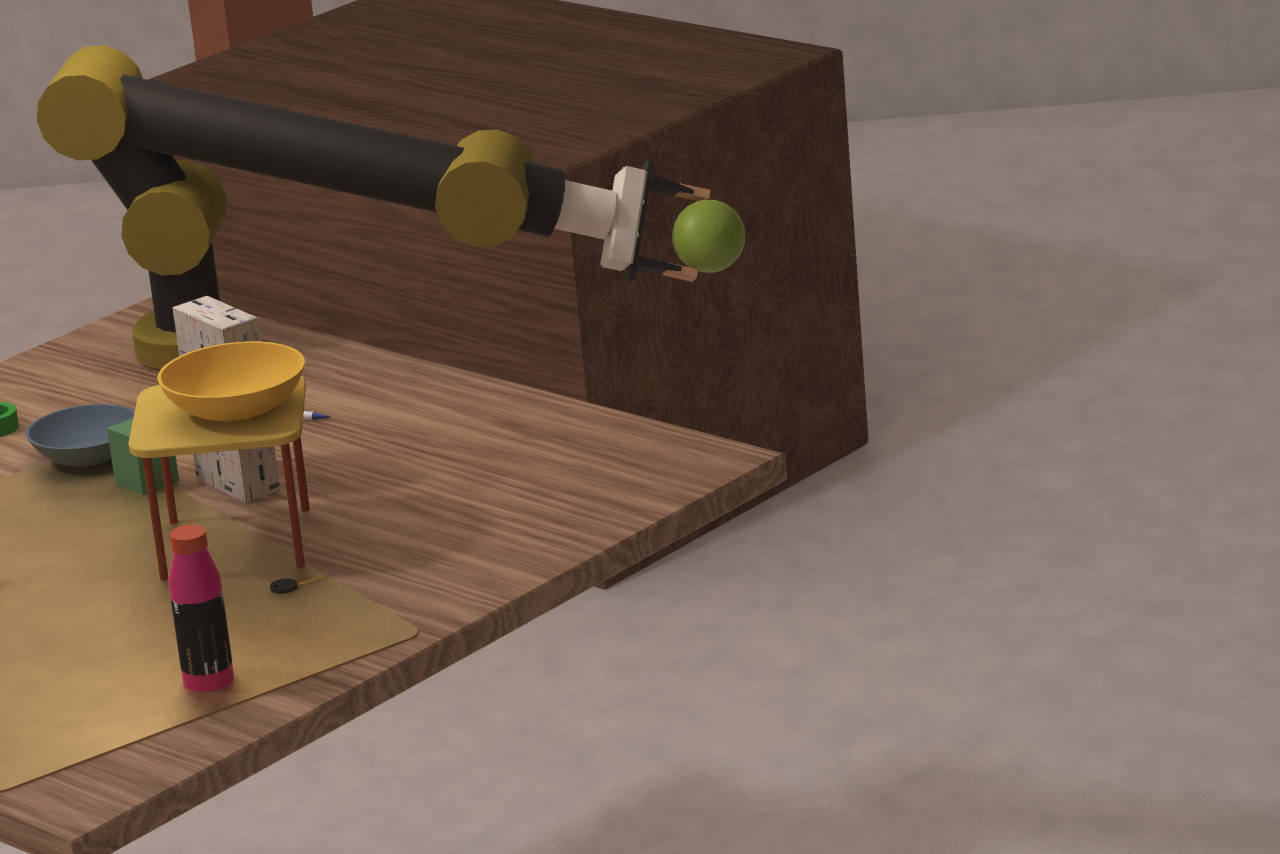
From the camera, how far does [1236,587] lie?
16.373ft

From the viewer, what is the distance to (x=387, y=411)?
3768 millimetres

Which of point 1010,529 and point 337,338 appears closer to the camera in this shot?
point 337,338

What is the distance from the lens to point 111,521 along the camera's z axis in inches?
140.64

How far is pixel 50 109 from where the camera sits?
3.82 m

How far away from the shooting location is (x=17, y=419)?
3807 millimetres

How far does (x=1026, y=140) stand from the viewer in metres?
6.67

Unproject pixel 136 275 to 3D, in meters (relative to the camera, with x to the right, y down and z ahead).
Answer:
(-0.831, -0.250, 6.425)

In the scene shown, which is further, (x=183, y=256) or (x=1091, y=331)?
(x=1091, y=331)

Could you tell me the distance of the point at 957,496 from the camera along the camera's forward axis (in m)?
5.33

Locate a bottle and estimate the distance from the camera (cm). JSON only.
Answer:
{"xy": [199, 612], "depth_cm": 320.1}

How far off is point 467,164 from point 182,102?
0.978ft

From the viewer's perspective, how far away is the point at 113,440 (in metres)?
3.63

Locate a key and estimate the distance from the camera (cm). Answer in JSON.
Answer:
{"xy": [293, 583], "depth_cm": 340.4}

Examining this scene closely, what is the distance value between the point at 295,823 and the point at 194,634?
1.44 metres

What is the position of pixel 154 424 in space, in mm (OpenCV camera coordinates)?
(-428, -2, 3434)

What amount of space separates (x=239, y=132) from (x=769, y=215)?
154.1 centimetres

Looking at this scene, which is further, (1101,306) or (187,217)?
(1101,306)

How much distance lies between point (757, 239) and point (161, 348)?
148.7 cm
